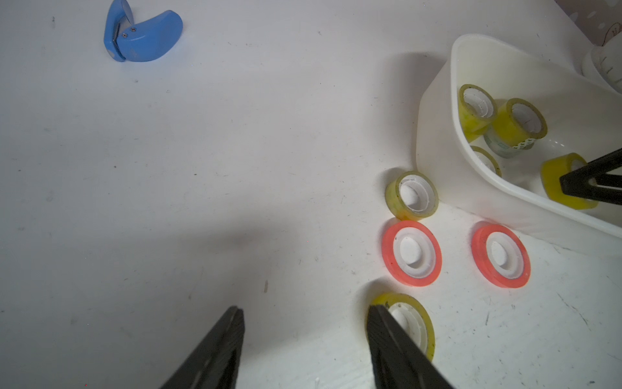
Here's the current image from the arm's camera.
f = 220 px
[request] To put the yellow tape roll at 411,196 where the blue cutter at 139,42 is, should it go right or left in the photo? Return JSON.
[reply] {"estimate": "left"}
[request] Is the yellow tape roll at 411,196 too wide for a 30 mm grip? Return JSON.
[reply] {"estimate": true}
[request] In the wrist camera image, which vertical direction is the blue cutter at 139,42 from the yellow tape roll at 411,196? Reply with down or up. Return JSON.
[reply] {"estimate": "up"}
